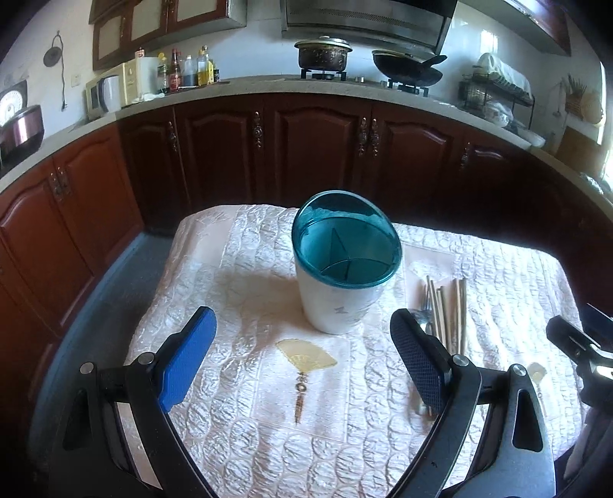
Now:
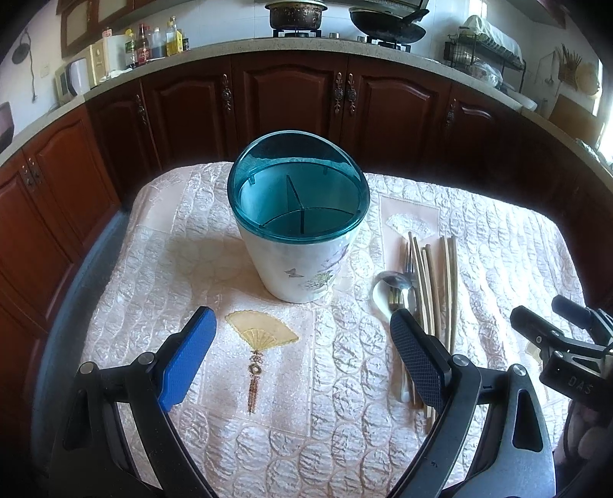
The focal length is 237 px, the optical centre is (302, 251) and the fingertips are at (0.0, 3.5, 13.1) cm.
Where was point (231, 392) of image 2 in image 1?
[280, 406]
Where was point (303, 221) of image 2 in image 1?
[348, 268]
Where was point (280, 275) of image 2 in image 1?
[325, 311]
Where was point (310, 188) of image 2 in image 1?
[353, 240]
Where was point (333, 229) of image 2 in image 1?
[376, 278]
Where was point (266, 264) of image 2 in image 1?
[313, 301]
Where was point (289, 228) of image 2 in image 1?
[336, 273]
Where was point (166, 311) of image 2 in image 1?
[217, 336]
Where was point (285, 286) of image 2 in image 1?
[327, 320]
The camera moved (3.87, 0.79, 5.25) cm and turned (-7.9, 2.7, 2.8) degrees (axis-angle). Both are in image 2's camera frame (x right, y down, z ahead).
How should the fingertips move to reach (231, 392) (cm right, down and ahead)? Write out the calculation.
In image 1: (280, 406)
Lens distortion: too large to triangulate
Depth ≈ 18.6 cm
Right of the camera ≈ -6.7 cm
Down from the camera ≈ 13.1 cm
From the fingertips = (right, down, depth) - fingertips = (-6.7, 13.1, 18.6) - (0.0, 3.5, 13.1) = (-6.7, 9.6, 5.5) cm
Would closing now pinch that exact spot? no
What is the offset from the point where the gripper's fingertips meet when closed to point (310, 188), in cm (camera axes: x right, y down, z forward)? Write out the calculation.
In image 1: (353, 240)
Lens distortion: small
Without the rotation = (353, 240) rotated by (7.9, -2.7, -2.8) degrees = (341, 205)
Shift in x = 341 - 310 = 31 px
Pixels from centre = 341 - 302 = 39 px
Depth = (focal length * move right - pixels from centre * move ahead) / shift = (237 * 3.87 - 39 * 5.25) / 31 = (917.19 - 204.75) / 31 = 712.44 / 31 = 23.0 cm
Right of the camera ≈ 0.8 cm
Down from the camera ≈ -6.3 cm
From the fingertips = (right, down, depth) - fingertips = (0.8, -6.3, 23.0) - (0.0, 3.5, 13.1) = (0.8, -9.8, 9.9) cm
Would closing now pinch that exact spot? no
